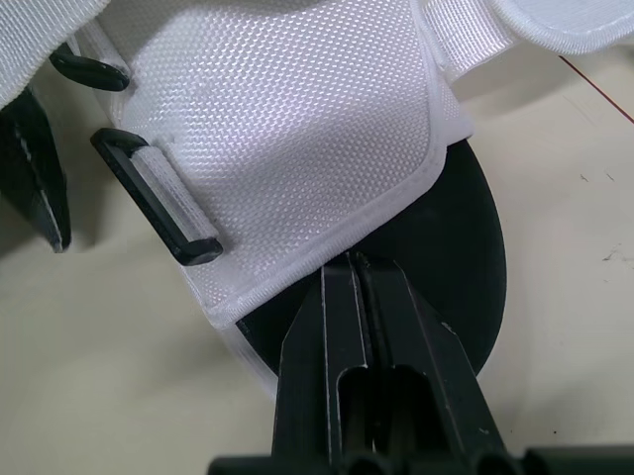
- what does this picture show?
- a close-up of a dark gripper reaching toward a white woven fabric item with black buckles on a pale surface.
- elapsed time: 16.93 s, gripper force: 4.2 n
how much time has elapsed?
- 16.93 s
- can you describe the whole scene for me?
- a pale, slightly marked surface holds a white mesh fabric item with black plastic loops and a flat black piece with a curved edge. a dark gripper comes in from the bottom, its tips near the edge of the fabric. there's also a thin red line on the surface at the upper right.
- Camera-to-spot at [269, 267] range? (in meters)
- 0.091 m.
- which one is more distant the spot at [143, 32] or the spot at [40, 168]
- The spot at [40, 168].
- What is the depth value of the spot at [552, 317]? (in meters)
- 0.111 m.
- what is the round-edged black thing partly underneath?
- the white mesh fabric
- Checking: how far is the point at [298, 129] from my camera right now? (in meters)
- 0.093 m.
